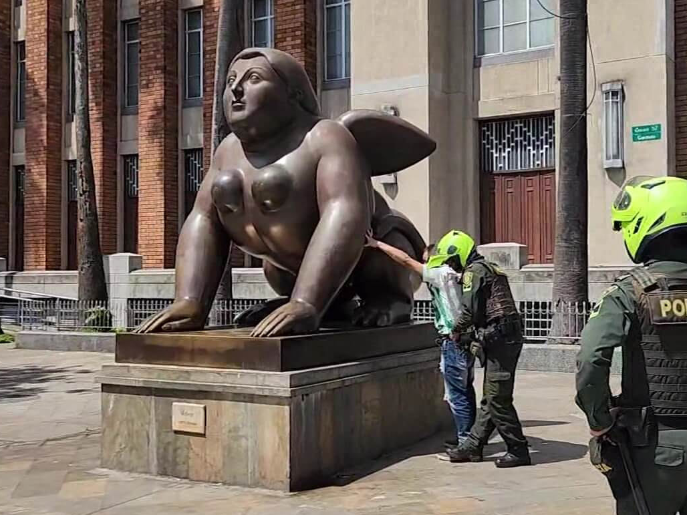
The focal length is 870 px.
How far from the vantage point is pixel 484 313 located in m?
6.12

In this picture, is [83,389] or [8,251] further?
[8,251]

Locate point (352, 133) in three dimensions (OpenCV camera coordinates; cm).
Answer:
(8, -99, 689)

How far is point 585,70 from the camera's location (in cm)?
1222

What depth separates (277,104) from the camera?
250 inches

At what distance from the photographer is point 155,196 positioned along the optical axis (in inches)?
785

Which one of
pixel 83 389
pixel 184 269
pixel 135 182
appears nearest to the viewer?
pixel 184 269

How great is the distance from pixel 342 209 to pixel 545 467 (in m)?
2.38

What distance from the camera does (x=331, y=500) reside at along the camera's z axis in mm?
5396

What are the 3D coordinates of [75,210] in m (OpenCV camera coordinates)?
(-6.67, -1.18, 22.10)

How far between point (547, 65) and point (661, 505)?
1377cm

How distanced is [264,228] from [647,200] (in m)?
3.73

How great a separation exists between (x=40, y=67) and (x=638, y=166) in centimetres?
1481

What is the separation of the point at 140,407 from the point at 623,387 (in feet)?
13.4

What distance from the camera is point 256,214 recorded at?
251 inches

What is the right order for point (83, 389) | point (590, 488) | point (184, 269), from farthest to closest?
point (83, 389) > point (184, 269) > point (590, 488)

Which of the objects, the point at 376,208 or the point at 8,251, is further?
the point at 8,251

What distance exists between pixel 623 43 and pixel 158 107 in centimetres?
1040

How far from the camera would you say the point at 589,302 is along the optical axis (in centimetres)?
1271

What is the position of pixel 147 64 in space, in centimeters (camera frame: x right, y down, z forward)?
(-446, -441, 2015)

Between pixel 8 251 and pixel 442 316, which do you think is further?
pixel 8 251

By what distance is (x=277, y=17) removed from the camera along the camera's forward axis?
18.4m

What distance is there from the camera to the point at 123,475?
6.19m
